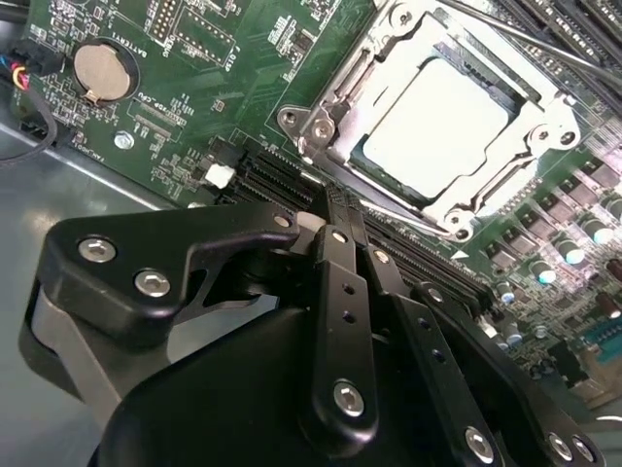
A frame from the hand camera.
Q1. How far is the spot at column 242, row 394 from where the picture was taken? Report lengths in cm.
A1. 6.3 cm

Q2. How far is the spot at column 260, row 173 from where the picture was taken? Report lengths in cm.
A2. 16.1 cm

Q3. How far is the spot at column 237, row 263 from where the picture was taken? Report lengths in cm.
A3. 10.5 cm

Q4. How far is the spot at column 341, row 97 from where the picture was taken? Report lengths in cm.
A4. 14.0 cm

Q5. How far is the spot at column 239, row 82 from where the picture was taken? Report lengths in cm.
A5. 14.4 cm

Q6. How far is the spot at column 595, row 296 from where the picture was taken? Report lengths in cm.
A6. 19.4 cm

